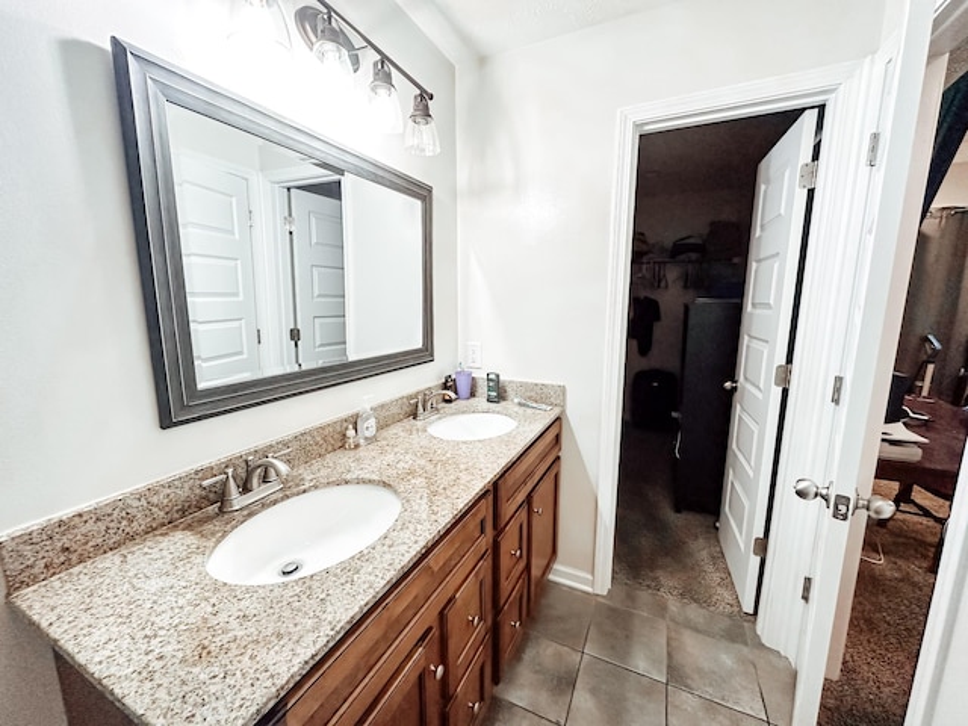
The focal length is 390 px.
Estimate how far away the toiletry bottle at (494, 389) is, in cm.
186.3
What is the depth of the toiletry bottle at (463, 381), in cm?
190.2
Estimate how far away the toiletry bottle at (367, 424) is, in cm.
135.0
